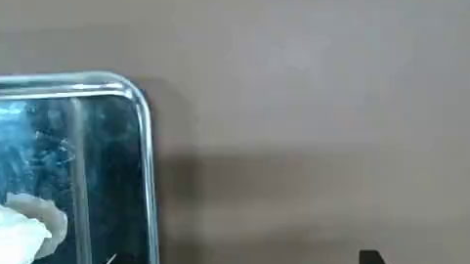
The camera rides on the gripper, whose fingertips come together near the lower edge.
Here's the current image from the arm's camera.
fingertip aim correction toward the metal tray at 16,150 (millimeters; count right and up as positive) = [-146, +29]
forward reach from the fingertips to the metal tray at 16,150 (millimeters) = 74
